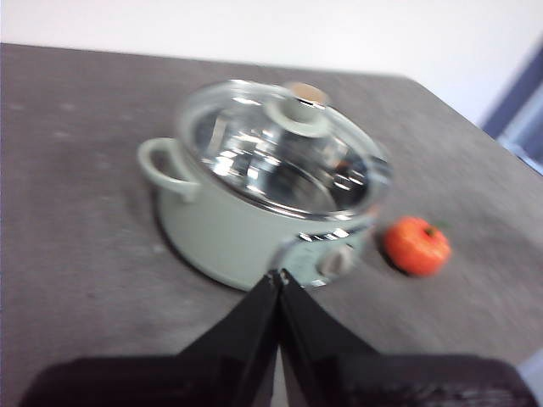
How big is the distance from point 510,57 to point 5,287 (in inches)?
62.40

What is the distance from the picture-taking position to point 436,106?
3.481 feet

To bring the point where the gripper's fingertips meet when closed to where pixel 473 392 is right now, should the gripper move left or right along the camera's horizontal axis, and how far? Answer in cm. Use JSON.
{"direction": "right", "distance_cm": 2.7}

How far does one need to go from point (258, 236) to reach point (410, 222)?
0.265 metres

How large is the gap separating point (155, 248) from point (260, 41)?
0.631 meters

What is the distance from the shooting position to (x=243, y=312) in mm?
98

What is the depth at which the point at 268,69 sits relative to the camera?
2.978 feet

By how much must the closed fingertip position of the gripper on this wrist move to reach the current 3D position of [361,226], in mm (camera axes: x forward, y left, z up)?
(240, -82, 5)

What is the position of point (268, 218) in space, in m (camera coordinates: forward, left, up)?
(0.331, 0.008, -0.012)

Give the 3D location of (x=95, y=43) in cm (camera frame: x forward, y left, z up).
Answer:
(73.1, 34.4, 30.3)

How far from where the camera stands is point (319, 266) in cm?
36.8

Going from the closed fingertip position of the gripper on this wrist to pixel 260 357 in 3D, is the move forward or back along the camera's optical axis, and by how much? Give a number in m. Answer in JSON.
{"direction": "back", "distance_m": 0.039}

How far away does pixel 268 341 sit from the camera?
10.4 cm

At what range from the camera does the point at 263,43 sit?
0.894 meters

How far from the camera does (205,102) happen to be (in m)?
0.432

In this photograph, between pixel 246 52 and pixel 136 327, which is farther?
pixel 246 52

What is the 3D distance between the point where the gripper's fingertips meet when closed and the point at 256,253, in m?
0.225

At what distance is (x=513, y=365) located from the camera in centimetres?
45.8

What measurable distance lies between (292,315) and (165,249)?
0.362m

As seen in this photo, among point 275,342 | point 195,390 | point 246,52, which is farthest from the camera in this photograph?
point 246,52

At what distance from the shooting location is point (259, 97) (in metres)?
0.481

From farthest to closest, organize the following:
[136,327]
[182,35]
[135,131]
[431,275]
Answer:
1. [182,35]
2. [135,131]
3. [431,275]
4. [136,327]

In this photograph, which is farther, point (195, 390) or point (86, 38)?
point (86, 38)

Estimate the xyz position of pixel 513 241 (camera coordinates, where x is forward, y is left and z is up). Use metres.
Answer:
(0.661, -0.403, -0.064)

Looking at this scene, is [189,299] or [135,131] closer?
[189,299]

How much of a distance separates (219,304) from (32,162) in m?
0.294

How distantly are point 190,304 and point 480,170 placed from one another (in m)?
0.705
